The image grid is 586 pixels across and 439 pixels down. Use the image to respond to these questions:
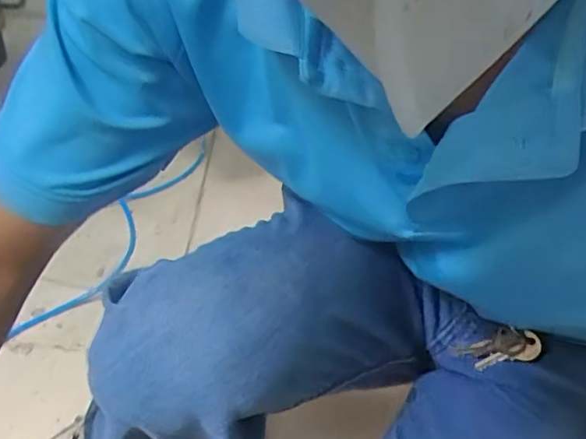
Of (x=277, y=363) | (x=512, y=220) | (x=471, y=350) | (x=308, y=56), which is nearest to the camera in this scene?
(x=308, y=56)

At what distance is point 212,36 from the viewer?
31.0 cm

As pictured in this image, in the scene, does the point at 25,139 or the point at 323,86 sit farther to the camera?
the point at 25,139

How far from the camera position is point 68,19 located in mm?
321

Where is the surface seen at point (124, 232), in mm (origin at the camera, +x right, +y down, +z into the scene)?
(-304, 23, 1015)

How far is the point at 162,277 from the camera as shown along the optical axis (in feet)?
1.046

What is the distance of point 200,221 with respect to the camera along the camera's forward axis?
1.156 m

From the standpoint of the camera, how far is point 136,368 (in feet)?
0.986

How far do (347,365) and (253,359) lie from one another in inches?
4.41

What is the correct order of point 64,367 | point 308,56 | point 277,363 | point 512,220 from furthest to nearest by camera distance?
point 64,367 → point 277,363 → point 512,220 → point 308,56

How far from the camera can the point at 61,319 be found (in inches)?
33.54

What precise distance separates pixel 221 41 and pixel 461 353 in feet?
1.041

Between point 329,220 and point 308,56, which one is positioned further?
point 329,220

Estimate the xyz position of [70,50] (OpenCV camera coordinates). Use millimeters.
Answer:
(-130, -99, 328)

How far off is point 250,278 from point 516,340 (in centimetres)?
24.0

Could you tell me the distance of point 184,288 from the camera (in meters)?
0.304

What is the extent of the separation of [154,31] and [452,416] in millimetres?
342

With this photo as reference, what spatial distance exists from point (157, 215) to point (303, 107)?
82.6cm

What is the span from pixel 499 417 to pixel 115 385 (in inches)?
10.68

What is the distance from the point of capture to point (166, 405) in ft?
1.010

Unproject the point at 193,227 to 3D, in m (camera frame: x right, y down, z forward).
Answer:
(-0.200, 0.016, 1.136)

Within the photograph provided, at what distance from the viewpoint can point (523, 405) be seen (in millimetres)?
414

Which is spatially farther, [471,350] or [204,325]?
[471,350]
